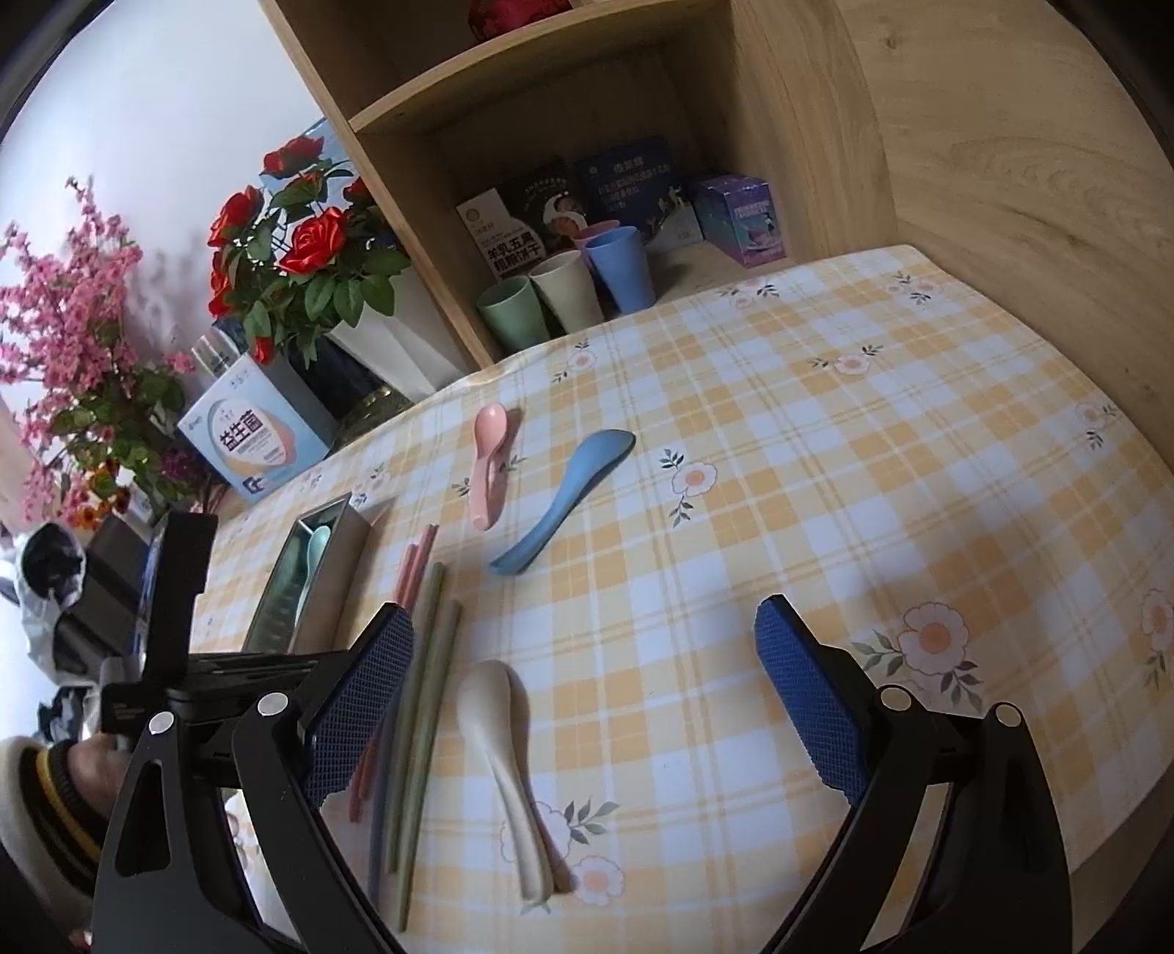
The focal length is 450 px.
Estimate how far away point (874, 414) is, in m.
0.26
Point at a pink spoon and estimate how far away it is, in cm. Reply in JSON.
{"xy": [491, 425], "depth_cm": 42.2}
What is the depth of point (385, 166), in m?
0.36
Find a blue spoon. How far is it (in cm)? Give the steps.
Location: (605, 448)
Endpoints: (493, 572), (620, 430)
Span in pixels = sqrt((620 - 493)**2 + (572 - 430)**2) = 191 px
True span ~ 13.8 cm
Distance from the camera = focal length * true span / span in pixels = 450 * 13.8 / 191 = 32.5 cm
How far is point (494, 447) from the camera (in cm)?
40.3
